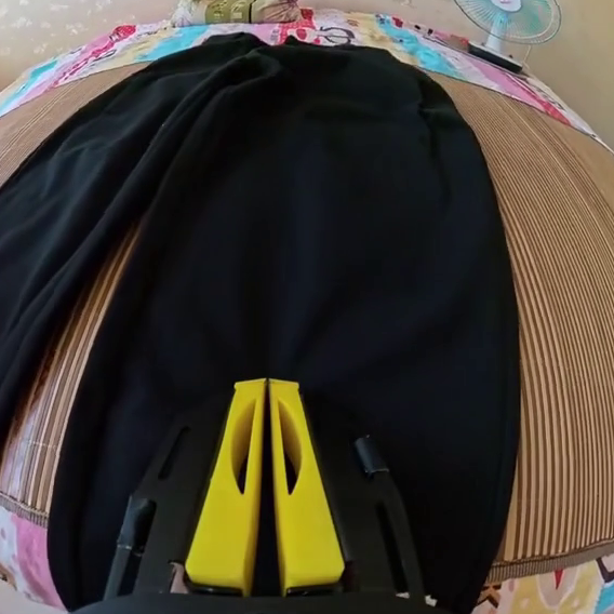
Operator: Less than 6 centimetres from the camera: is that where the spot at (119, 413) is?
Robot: Nope.
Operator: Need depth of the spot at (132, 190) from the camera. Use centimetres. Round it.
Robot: About 23 centimetres.
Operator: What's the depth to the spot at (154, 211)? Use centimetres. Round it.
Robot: About 22 centimetres.
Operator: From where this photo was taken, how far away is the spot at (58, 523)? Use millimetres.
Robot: About 102 millimetres.
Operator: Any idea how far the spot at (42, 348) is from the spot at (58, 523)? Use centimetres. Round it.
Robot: About 13 centimetres.
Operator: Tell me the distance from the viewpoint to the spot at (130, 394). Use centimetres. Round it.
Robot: About 15 centimetres.
